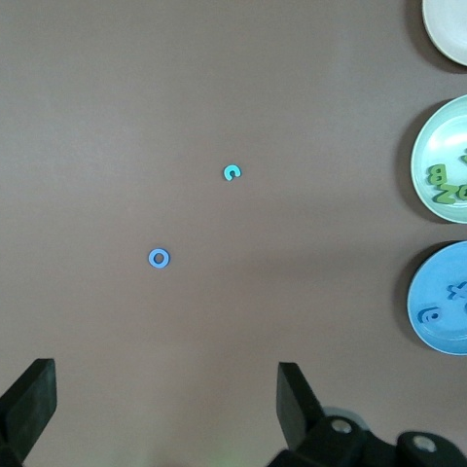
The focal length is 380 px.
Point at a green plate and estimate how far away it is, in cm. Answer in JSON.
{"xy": [448, 164], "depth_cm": 59.7}
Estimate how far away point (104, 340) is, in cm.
65.5
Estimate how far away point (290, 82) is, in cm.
58.2
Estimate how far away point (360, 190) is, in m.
0.609
